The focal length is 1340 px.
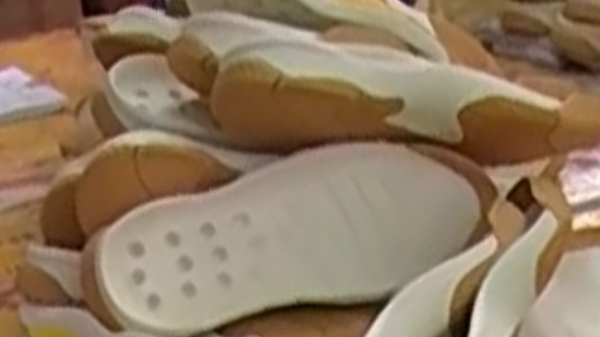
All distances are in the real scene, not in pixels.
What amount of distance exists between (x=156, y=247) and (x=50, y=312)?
0.261 ft

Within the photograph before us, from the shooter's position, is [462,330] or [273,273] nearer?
[462,330]

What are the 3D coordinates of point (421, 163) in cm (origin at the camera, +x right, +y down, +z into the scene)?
(7.6, -0.3, 84.5)

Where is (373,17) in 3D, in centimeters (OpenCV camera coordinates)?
(5.2, -10.8, 97.2)

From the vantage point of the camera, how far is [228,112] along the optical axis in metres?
0.81

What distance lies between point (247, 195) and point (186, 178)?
4.1 cm

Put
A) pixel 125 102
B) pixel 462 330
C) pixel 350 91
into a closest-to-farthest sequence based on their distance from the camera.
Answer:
pixel 462 330 → pixel 350 91 → pixel 125 102

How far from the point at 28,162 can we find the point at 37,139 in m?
0.05

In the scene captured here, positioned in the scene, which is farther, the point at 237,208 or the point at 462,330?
the point at 237,208

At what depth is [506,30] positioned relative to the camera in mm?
1601

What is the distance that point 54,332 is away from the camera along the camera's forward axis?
78.5 centimetres

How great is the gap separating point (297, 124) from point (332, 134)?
0.080 ft

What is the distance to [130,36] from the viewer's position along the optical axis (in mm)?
1041

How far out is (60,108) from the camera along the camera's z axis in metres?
1.44

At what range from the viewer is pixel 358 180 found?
0.83m

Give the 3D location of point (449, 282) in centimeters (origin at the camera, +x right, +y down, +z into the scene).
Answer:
(7.8, 6.0, 70.6)

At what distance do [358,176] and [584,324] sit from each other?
167 mm

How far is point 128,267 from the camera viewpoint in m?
0.76

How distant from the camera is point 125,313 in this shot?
738 millimetres

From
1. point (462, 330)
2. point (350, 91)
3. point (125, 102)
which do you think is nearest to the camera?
point (462, 330)

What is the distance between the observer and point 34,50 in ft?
5.48

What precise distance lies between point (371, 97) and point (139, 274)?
16.9cm

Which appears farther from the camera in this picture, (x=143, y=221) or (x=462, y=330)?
(x=143, y=221)
